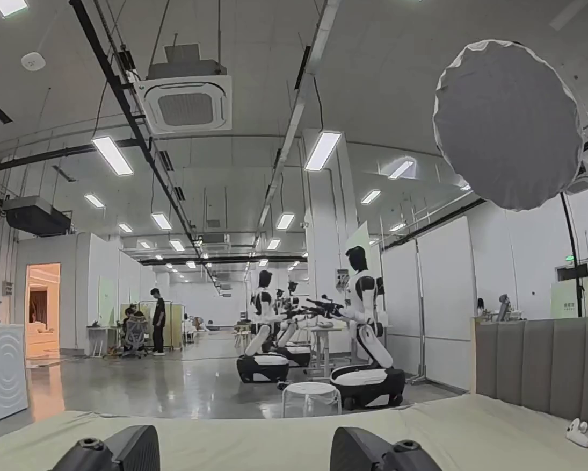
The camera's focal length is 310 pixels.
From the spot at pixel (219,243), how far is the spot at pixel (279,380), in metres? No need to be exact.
Straight line: 5.82 m.
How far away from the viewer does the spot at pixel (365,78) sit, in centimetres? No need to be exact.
555 cm from the camera.
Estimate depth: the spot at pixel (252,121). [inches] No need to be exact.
I'd say 266 in.
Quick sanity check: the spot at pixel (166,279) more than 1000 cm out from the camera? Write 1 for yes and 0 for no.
0
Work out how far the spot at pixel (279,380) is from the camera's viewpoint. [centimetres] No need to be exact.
Close to 374 cm.
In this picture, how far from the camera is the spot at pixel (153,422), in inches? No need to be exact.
It's 37 in away.
